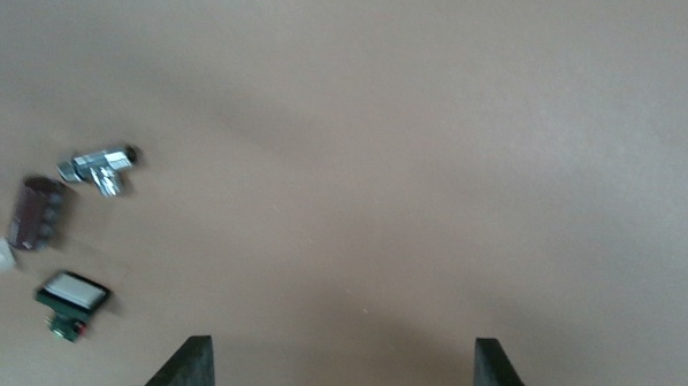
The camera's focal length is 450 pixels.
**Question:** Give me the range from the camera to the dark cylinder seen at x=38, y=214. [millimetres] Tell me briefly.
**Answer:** 376 mm from the camera.

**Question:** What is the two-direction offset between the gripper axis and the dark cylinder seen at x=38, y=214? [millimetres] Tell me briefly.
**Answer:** Shift it 274 mm left and 27 mm up.

